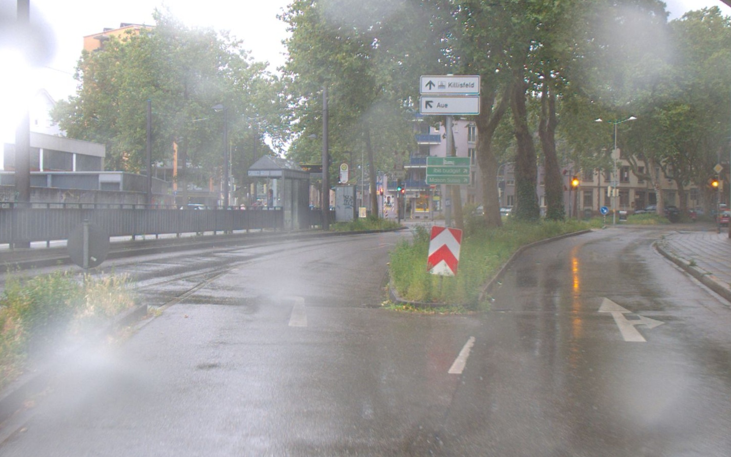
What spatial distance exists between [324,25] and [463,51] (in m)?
3.86

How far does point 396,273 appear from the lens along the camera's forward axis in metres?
13.9

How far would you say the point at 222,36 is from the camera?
68347 millimetres

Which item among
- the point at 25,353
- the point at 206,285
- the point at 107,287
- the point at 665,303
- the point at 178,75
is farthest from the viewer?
the point at 178,75

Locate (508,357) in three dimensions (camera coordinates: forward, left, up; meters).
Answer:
(13.40, -2.30, -1.98)

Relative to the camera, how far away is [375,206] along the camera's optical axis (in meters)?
13.7

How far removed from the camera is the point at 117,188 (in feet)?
132

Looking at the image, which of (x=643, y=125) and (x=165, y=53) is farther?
(x=643, y=125)

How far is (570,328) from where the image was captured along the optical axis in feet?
43.5

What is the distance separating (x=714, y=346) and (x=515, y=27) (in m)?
13.8

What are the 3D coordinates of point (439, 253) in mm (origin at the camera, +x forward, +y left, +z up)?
(13646, -1225, -399)

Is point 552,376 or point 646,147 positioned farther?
point 646,147

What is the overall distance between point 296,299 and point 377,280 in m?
1.40

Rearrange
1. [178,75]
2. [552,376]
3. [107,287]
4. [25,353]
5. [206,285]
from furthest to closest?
[178,75], [206,285], [552,376], [107,287], [25,353]

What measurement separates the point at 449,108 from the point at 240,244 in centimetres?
1243

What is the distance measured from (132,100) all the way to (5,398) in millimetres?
59610

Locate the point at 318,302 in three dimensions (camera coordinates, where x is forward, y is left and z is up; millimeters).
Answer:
(13659, 778, -1165)

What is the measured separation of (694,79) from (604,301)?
6681 centimetres

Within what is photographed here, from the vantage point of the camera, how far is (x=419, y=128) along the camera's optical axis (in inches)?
747

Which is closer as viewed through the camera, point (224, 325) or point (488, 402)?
point (224, 325)

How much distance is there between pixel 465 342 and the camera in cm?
1354

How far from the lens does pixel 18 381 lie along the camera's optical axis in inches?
243

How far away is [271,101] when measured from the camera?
49879 millimetres
